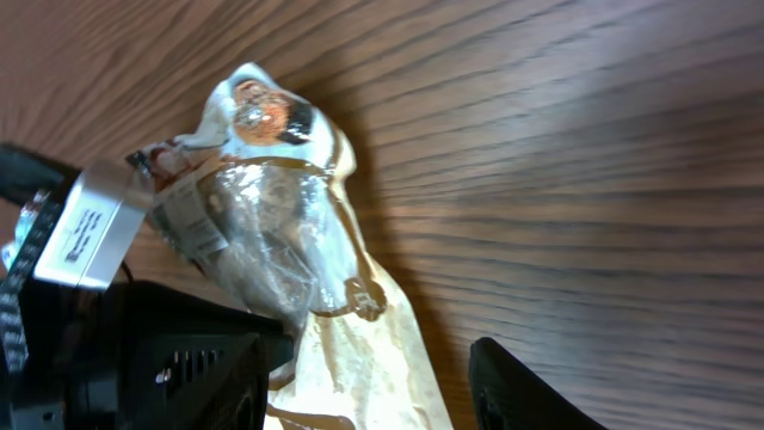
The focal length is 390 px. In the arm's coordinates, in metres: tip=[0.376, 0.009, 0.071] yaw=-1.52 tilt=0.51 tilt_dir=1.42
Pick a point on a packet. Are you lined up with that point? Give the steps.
Packet: at (253, 214)
Where the gripper would land: (472, 244)
Offset right in the image ≈ -0.091 m
Offset up in the image ≈ 0.007 m
Image right, in the arm's axes = (cos(yaw), sin(yaw)) = (cos(-1.52), sin(-1.52)) = (0.051, -0.999)
Image up, in the arm's axes = (-sin(yaw), cos(yaw)) = (0.999, 0.051)
Move = offset right * image right + offset up * image up = -0.091 * (0.051, -0.999) + 0.007 * (0.999, 0.051) = (0.002, 0.091) m
Goal = tip + move = (0.376, 0.009) + (0.002, 0.091) = (0.378, 0.100) m
Length of the move = sqrt(0.002^2 + 0.091^2) = 0.091 m
Lined up (within 0.02 m)? 0.091 >= 0.02, so no
